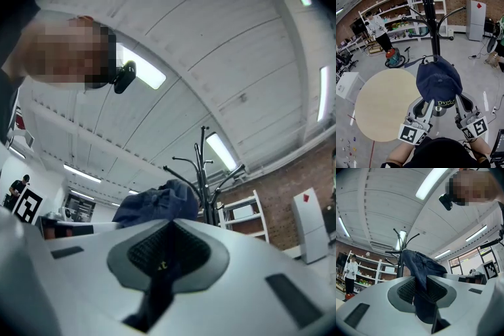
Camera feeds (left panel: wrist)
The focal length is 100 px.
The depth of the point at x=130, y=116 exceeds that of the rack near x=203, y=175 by one hundred thirteen centimetres.
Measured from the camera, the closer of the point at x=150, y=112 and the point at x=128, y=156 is the point at x=150, y=112.
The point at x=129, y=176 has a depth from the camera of three hundred nineteen centimetres.
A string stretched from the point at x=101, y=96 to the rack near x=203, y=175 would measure one hundred eighty-nine centimetres.
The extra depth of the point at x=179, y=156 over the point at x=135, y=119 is seventy-three centimetres.
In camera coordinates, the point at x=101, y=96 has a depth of one hundred twenty-five centimetres.
